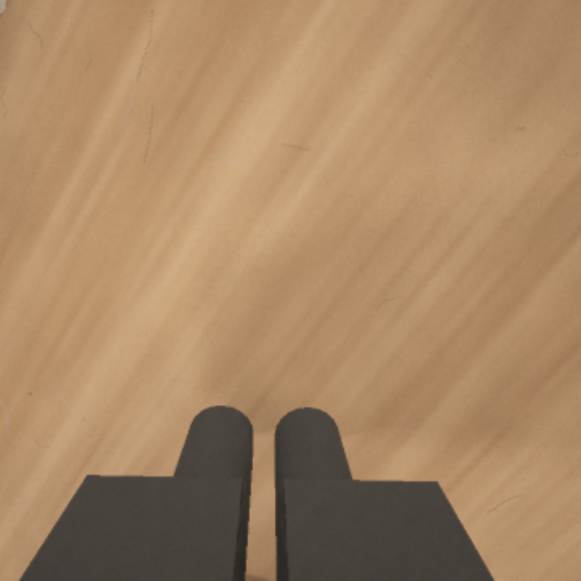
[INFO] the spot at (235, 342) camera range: 4 in
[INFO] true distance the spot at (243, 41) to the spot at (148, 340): 3 in
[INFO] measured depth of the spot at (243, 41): 4 in
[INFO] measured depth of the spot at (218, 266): 4 in
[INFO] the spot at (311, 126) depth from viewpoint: 4 in
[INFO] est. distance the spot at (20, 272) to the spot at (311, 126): 3 in
